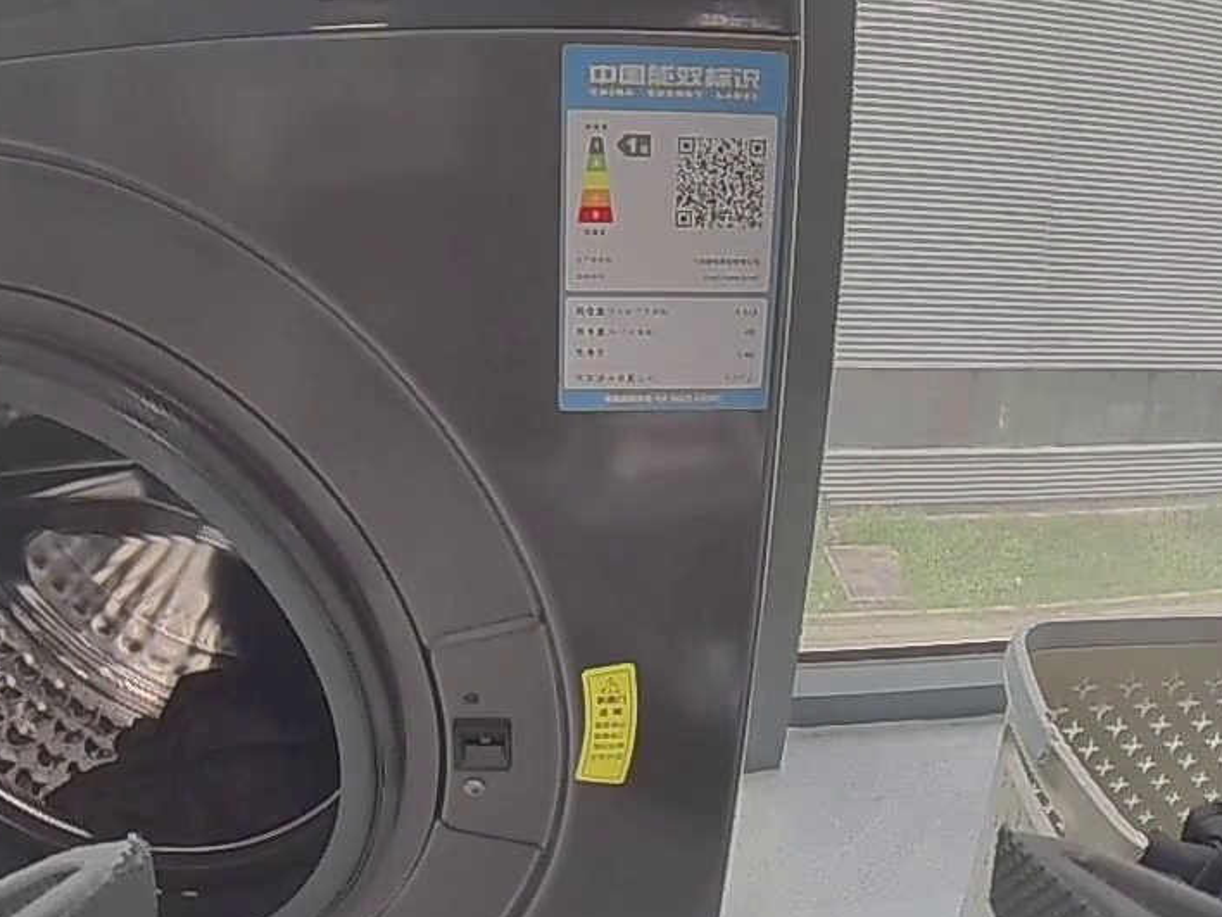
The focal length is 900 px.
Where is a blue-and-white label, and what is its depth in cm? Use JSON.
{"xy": [670, 228], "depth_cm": 26.4}
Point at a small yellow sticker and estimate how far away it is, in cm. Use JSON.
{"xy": [603, 726], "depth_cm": 31.9}
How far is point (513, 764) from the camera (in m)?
0.330
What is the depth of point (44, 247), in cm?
26.9
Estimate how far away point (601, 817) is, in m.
0.334
